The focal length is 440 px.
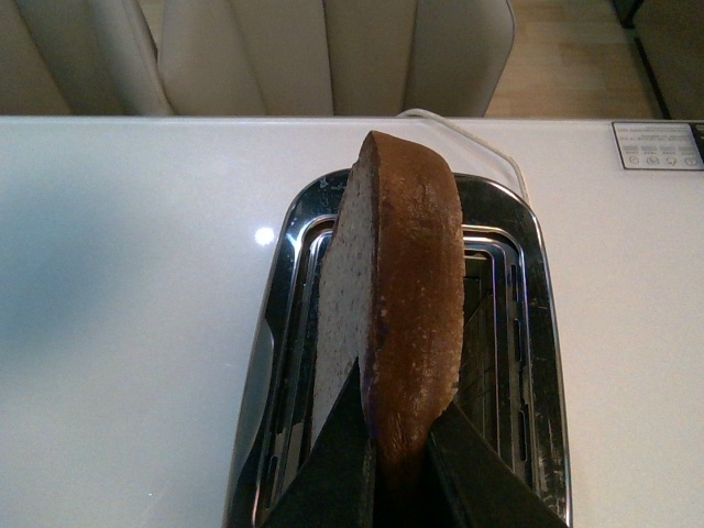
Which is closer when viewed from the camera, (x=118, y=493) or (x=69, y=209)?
(x=118, y=493)

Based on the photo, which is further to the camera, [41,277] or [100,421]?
[41,277]

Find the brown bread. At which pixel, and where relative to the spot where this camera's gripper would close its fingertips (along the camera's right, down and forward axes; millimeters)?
[402, 298], offset (1, -17, -24)

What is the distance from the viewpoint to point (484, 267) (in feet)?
0.804

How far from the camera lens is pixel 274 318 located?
0.231 m

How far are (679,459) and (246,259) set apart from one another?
43.4 centimetres

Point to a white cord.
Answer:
[474,138]

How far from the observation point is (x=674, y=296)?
1.421 feet

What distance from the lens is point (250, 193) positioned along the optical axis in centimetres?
50.3

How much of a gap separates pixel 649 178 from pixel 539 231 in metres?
0.350

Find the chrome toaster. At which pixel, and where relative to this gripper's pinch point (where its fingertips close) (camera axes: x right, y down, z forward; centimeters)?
(517, 331), offset (7.6, 0.9, 12.2)

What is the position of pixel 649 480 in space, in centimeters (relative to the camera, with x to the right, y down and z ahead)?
(24.6, 17.5, 35.9)

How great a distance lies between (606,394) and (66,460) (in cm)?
48.3

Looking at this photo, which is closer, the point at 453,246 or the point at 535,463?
the point at 453,246

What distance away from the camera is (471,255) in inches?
9.71

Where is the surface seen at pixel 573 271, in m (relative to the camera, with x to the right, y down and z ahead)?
(0.228, 0.002, 0.448)

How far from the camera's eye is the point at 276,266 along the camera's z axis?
0.801 feet

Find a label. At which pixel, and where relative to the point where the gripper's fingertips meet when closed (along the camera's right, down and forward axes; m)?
(659, 146), offset (0.352, -0.166, 0.408)

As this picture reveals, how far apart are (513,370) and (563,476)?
50mm

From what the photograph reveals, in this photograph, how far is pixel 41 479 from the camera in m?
0.373

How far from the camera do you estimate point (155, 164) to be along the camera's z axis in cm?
52.9
